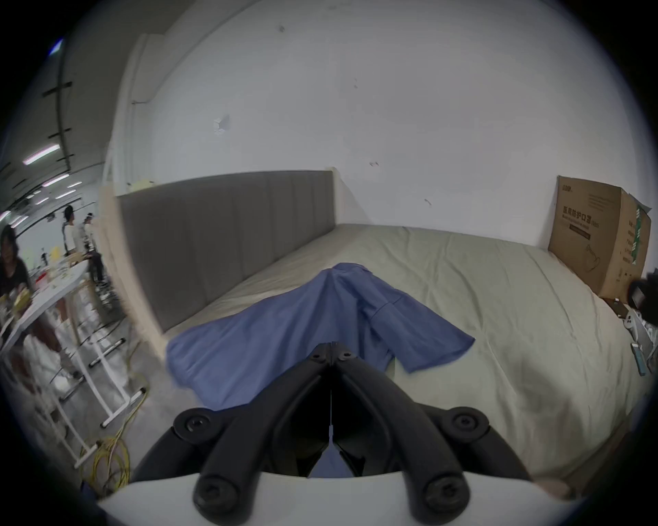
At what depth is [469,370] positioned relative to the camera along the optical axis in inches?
9.81

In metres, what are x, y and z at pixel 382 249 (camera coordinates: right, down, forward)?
(0.226, -0.062, 0.802)

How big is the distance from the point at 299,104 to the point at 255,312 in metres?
1.387

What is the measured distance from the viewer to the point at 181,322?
1.348ft

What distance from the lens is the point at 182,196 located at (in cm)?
37.2

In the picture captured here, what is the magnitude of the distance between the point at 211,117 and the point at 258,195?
173.0cm

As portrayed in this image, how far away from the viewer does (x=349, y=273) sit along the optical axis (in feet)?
1.691

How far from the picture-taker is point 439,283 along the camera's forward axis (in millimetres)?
517

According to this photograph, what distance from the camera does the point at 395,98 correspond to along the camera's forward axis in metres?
0.843

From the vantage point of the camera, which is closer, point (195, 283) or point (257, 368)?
point (257, 368)

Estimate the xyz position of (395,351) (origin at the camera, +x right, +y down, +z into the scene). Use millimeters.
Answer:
(119, 158, 315)

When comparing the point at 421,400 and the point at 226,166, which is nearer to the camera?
the point at 421,400

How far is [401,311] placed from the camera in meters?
0.392

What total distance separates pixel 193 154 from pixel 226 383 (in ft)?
7.989

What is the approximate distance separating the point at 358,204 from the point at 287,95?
995 millimetres

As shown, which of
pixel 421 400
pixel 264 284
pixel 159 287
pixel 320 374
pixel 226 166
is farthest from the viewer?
pixel 226 166

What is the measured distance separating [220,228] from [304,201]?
0.464 metres

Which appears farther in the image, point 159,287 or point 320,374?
point 159,287

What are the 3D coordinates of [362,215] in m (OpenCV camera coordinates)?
(0.213, -0.317, 1.239)

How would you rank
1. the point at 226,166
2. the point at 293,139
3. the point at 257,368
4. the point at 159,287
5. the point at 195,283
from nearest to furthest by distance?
the point at 257,368 < the point at 159,287 < the point at 195,283 < the point at 293,139 < the point at 226,166

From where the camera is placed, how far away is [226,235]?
1.709 feet

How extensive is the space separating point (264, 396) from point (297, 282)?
532 mm

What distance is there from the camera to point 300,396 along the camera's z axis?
0.064m
